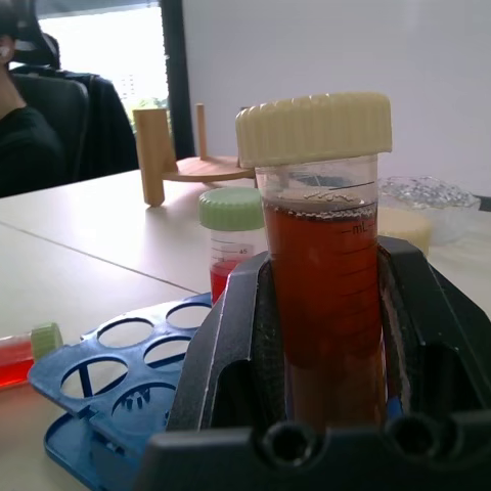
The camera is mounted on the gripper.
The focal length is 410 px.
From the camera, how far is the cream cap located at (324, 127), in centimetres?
7.2 centimetres.
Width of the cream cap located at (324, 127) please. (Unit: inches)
0.4 inches.
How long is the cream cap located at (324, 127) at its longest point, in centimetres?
2.9 centimetres.
